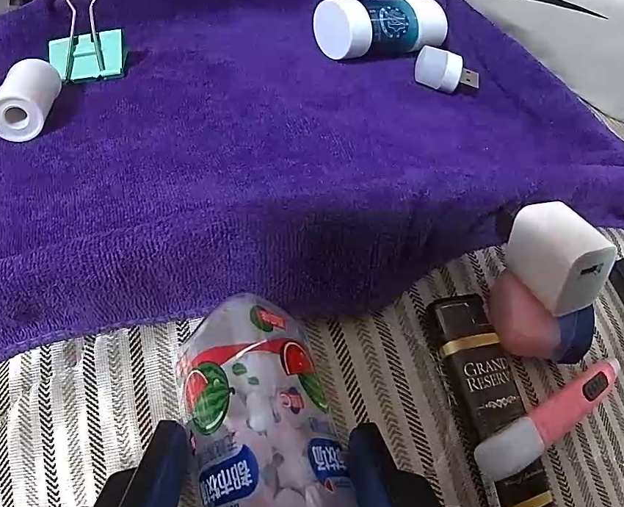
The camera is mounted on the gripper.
Camera-to-pixel x=98, y=332 range? (in centimetres)
~13cm.
Is the gap between the camera and pixel x=467, y=410 smaller than 20cm? (Y/N)
Y.
How far away from the viewer does pixel x=61, y=354 sit? (in centimetres)
~13cm.
Tell me the distance from the camera to pixel x=580, y=336. (in centimetres)
~14cm.
Figure out whether pixel x=385, y=476 or pixel x=545, y=499 is nearer the camera.
Pixel x=385, y=476.
Please estimate how far pixel x=269, y=275 lies from pixel x=580, y=336. (in centimetres)
~11cm.
How far does the camera sit from pixel x=269, y=275? (in centimetres)
~13cm.
